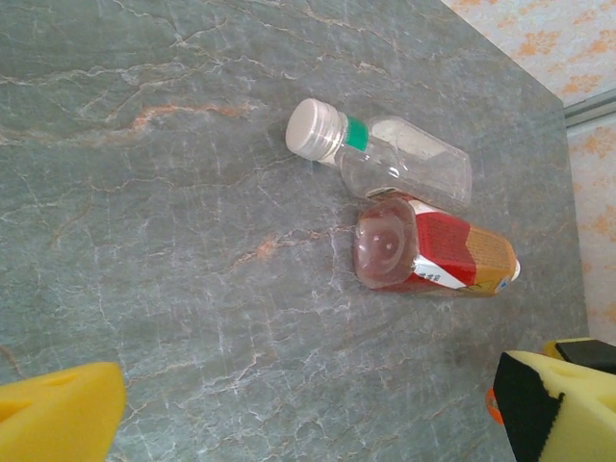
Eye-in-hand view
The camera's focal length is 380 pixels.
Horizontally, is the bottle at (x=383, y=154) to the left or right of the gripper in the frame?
Right
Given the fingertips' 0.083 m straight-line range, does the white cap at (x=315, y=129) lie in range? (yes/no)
No
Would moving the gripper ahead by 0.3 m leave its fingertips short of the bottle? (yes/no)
No
